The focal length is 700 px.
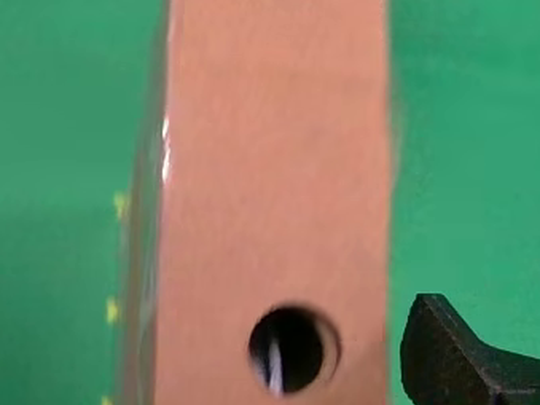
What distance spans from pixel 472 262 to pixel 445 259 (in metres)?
0.017

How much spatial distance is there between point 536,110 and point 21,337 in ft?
1.165

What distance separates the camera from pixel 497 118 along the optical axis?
1.587 ft

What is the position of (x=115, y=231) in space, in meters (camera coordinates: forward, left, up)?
(0.412, 0.094, -0.017)

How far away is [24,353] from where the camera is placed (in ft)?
1.252

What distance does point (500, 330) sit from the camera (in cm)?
44.2

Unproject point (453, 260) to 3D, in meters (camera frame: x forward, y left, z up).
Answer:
(0.451, -0.109, -0.037)

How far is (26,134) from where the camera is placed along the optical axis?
1.366ft

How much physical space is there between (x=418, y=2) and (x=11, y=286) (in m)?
0.324

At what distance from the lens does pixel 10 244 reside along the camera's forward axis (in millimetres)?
396

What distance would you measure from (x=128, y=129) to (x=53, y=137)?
0.153 feet

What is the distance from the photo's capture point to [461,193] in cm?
46.4

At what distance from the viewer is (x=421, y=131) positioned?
18.59 inches

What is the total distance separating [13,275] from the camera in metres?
0.392

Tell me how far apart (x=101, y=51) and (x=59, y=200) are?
10.1 cm

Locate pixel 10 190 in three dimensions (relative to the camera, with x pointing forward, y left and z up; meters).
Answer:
(0.405, 0.157, 0.008)

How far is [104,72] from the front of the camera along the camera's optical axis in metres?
0.437

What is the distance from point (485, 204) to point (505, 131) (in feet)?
0.170
